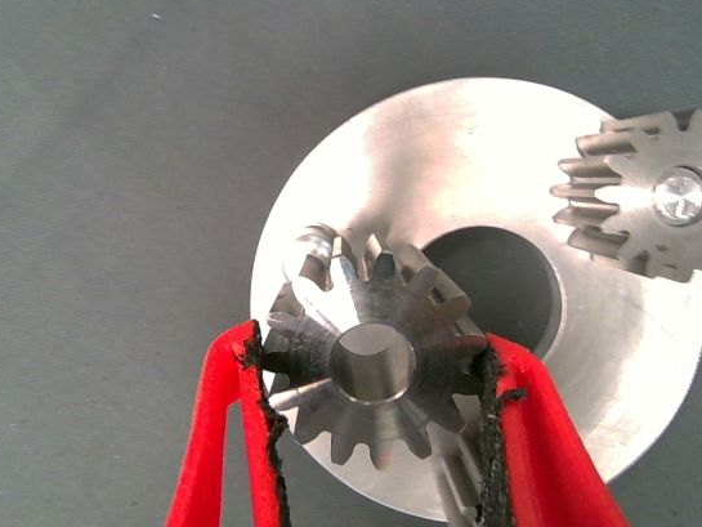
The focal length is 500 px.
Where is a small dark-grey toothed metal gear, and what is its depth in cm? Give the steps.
Position in the image: (643, 191)
Edge pixels: (637, 117), (637, 272)
Apparent size = 272 − 117 = 155 px
True size ≈ 3.8 cm
Depth = focal length × true size / apparent size = 500 × 3.8 / 155 = 12.3 cm
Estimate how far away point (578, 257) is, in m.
0.145
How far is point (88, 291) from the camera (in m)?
0.159
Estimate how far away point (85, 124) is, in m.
0.154
